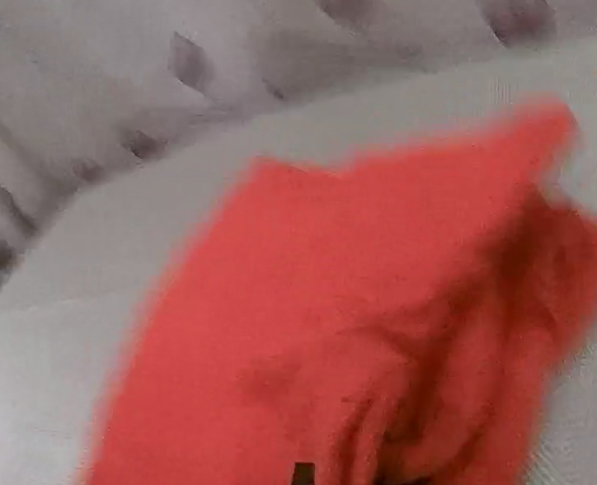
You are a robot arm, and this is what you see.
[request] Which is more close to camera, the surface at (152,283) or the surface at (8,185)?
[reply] the surface at (152,283)
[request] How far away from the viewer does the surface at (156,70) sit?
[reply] ~60.0cm
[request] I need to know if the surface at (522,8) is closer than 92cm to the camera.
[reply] yep
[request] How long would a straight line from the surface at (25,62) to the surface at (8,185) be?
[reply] ~29.8cm
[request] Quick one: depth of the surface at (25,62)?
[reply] ~61.9cm
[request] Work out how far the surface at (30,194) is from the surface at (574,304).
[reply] ~90.8cm
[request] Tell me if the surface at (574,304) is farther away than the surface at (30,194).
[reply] nope
